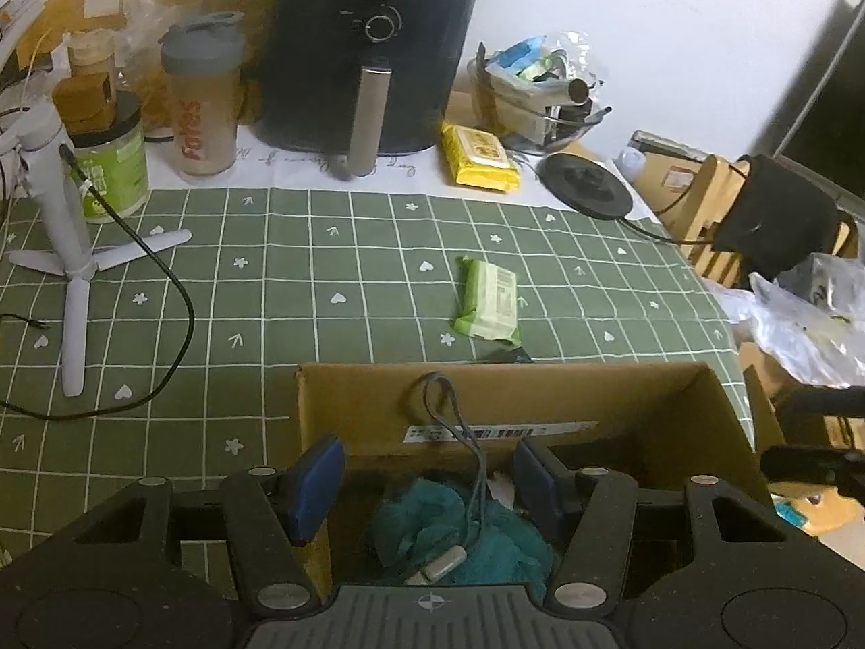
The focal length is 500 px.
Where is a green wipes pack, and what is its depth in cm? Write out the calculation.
Position in the image: (489, 301)
Opposite edges: (460, 297), (517, 305)
Size in the image = √((517 - 460)² + (305 - 297)²) = 58 px
Actual size ≈ 5.7 cm
Distance = focal length · actual size / size in the image = 500 · 5.7 / 58 = 49.1 cm
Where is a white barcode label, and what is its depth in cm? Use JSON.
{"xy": [503, 431], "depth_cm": 29.7}
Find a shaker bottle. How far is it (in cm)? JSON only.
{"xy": [202, 99], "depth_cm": 43.6}
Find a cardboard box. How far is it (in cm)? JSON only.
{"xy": [570, 396], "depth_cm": 28.7}
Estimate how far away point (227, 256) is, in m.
0.472
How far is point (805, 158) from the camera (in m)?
1.018
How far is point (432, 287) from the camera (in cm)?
51.0
